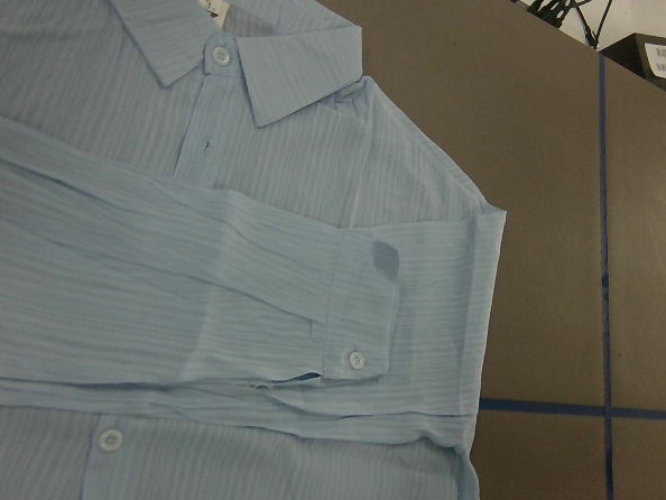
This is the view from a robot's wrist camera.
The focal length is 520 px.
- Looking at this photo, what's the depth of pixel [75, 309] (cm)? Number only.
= 29.3
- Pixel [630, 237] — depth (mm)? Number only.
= 574
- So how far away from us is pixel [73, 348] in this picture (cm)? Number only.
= 28.9
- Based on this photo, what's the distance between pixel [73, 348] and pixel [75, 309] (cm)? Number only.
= 2.1
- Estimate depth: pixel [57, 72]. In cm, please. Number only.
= 31.1
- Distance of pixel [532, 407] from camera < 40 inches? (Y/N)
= Y
